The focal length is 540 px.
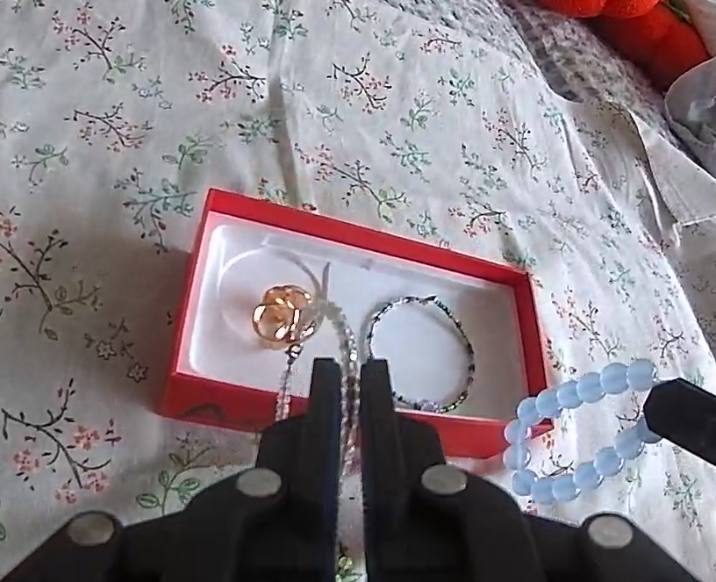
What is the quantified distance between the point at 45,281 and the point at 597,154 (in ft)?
1.813

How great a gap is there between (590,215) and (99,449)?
0.476m

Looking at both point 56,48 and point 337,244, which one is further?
point 56,48

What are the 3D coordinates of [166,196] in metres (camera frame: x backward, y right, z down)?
(-0.284, -0.107, -0.052)

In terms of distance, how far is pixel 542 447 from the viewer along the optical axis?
301mm

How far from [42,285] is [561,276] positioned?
1.159 feet

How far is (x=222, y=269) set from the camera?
0.243 meters

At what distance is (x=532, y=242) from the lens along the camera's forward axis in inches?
15.97

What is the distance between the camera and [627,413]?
1.189 ft

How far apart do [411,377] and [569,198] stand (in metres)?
0.333

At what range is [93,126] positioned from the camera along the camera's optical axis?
29.4 cm

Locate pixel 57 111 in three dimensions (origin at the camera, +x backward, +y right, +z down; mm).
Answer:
(-289, -190, -110)

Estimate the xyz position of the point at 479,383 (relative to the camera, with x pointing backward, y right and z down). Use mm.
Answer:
(-269, 62, 47)

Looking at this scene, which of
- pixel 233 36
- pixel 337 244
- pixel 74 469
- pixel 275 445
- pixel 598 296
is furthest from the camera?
pixel 598 296

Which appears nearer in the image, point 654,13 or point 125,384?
point 125,384

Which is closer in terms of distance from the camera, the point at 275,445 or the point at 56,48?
the point at 275,445

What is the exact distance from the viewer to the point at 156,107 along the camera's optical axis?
1.098 feet

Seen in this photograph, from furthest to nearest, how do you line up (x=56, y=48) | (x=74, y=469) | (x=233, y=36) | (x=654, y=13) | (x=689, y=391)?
(x=654, y=13)
(x=233, y=36)
(x=56, y=48)
(x=74, y=469)
(x=689, y=391)

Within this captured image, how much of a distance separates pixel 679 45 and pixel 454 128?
0.594 m

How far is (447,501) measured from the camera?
77 millimetres

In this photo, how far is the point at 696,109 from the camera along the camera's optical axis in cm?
64.9

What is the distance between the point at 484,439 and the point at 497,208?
21.6cm

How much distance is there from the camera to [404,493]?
0.267ft
